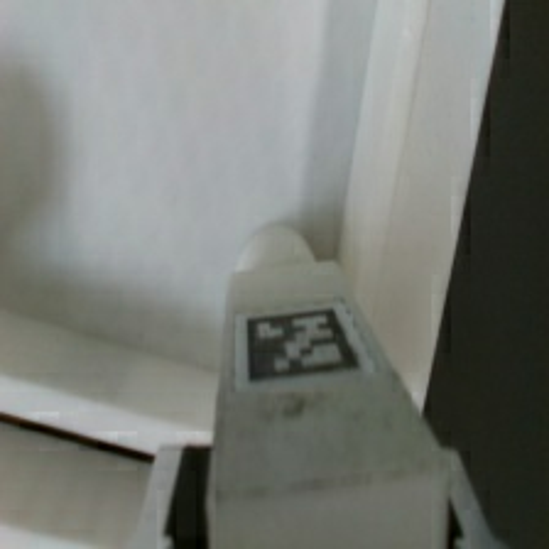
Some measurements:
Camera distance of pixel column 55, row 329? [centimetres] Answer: 13.3 cm
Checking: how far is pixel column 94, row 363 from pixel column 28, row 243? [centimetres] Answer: 3.1 cm
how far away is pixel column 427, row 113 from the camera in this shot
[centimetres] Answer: 10.8 cm
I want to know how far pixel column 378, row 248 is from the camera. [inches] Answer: 4.5 in
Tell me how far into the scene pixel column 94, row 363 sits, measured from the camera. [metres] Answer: 0.132 m
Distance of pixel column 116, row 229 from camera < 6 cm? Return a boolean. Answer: False
